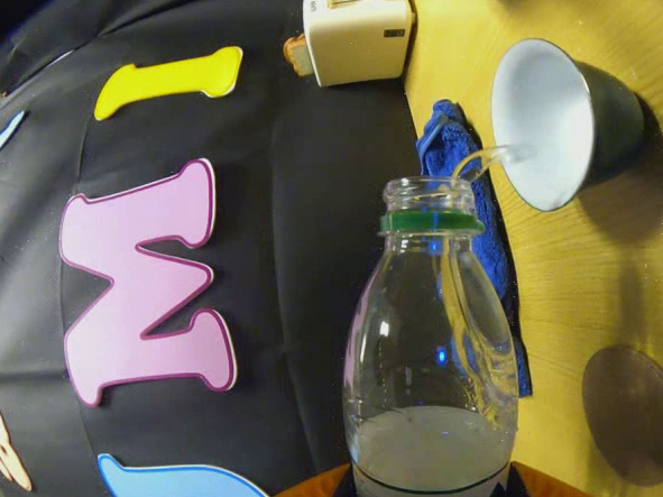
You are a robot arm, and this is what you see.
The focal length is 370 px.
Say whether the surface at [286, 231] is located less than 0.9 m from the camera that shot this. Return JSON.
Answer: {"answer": true}
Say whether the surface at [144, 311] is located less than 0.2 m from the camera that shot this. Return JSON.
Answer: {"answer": false}
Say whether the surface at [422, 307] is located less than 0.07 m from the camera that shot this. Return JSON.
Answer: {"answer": false}
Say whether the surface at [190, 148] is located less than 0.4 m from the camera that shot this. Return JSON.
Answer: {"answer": false}
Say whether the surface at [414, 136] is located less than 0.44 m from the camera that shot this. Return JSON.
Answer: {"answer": false}
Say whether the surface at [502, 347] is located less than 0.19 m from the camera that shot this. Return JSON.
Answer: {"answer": true}
